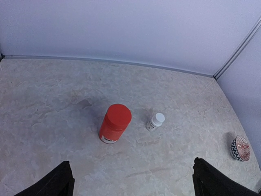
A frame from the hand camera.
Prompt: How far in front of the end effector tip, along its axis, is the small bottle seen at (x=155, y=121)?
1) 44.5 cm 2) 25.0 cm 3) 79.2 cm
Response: 2

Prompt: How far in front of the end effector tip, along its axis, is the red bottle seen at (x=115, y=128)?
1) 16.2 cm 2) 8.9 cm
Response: 1

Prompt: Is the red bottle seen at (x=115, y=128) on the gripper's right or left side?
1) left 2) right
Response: 1

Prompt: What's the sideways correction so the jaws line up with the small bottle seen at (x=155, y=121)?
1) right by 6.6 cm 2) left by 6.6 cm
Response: 1

